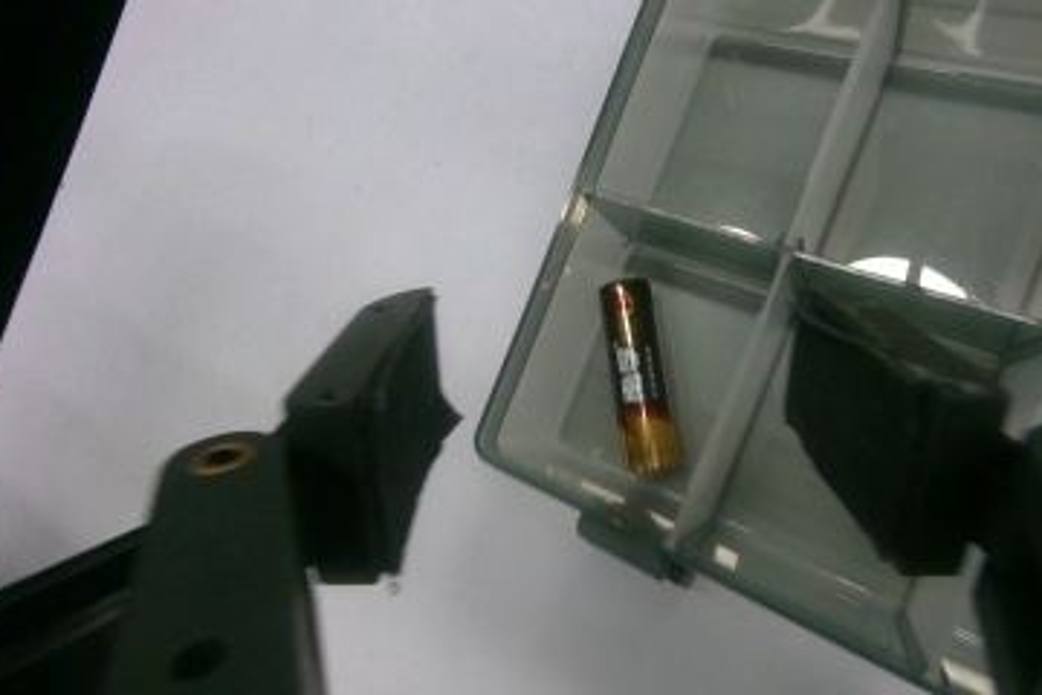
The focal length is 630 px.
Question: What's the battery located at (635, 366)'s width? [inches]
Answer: I'd say 0.5 in.

